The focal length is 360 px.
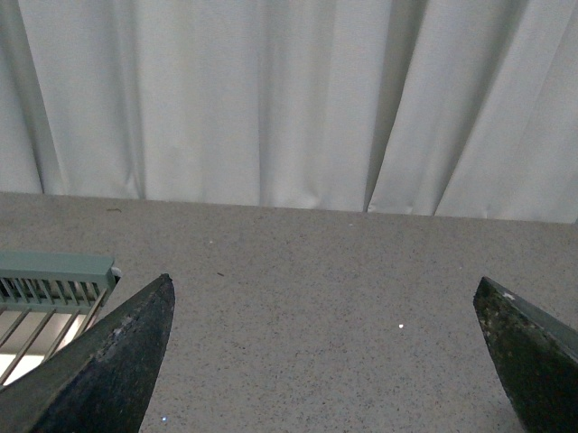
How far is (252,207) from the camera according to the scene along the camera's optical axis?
2.115 ft

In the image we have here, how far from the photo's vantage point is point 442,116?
0.56 meters

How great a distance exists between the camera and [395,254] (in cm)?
56.1

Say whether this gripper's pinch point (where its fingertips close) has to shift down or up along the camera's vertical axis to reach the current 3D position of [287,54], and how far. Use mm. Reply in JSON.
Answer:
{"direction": "up", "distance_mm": 254}

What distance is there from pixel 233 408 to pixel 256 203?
36.3 cm

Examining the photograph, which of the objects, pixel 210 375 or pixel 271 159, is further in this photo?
pixel 271 159

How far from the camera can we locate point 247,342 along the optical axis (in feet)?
1.34

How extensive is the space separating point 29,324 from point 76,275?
8.9cm

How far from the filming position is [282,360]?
15.45 inches

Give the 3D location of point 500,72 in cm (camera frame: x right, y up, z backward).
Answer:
(29.8, 21.0, -50.2)

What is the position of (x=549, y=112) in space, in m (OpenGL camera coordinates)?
(0.403, 0.170, -0.551)

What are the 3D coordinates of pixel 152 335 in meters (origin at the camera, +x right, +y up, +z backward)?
(-0.032, -0.027, -0.085)

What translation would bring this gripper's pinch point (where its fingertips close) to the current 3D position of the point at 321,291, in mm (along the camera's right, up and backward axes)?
(34, -75, -382)

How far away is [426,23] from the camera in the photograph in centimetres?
46.9

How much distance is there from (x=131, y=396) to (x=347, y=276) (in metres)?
0.45

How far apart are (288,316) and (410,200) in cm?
33.6

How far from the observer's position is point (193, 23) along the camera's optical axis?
0.48 metres

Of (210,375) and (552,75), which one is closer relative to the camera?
(210,375)

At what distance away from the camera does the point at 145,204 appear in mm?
631

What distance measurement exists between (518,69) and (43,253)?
0.70 m

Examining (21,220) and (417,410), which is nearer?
(417,410)

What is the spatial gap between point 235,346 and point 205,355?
0.03 m

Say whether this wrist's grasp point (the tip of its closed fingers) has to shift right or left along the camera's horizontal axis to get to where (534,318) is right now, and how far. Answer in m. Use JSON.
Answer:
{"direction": "right", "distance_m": 0.044}

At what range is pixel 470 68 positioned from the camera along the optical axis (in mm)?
518

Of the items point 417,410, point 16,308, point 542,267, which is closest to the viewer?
point 417,410

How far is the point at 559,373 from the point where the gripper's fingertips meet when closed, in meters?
0.06

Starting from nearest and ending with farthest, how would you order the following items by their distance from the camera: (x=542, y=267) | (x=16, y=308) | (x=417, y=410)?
1. (x=417, y=410)
2. (x=16, y=308)
3. (x=542, y=267)
